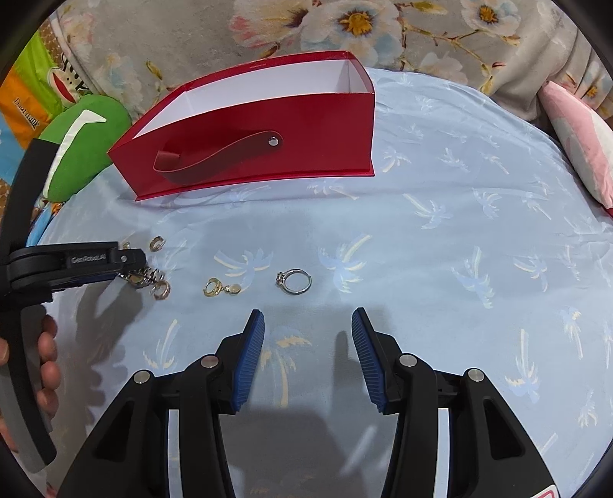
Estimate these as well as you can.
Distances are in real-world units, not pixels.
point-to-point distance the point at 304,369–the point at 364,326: 5.4 centimeters
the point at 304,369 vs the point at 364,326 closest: the point at 364,326
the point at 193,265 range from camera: 18.8 centimeters
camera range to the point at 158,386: 6.6 centimeters
